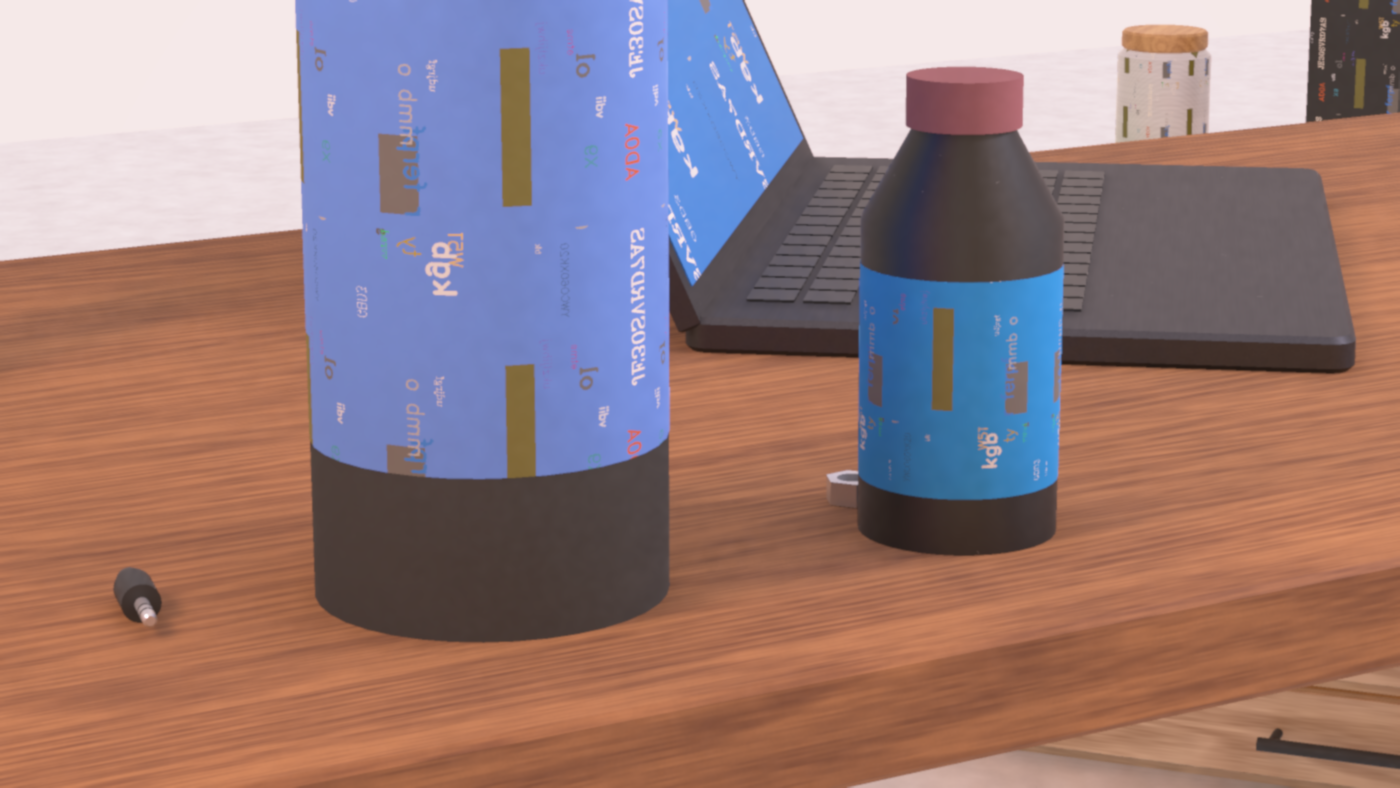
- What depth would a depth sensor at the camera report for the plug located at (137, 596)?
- 75.1 centimeters
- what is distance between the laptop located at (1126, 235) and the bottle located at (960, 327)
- 37.9 centimeters
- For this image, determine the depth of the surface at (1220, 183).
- 126.0 centimeters
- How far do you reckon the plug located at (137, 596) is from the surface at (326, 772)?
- 11.3 centimeters
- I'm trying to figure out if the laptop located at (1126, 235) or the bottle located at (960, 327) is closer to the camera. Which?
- The bottle
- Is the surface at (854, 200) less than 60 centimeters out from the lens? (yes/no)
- No
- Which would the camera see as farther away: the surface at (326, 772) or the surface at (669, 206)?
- The surface at (669, 206)
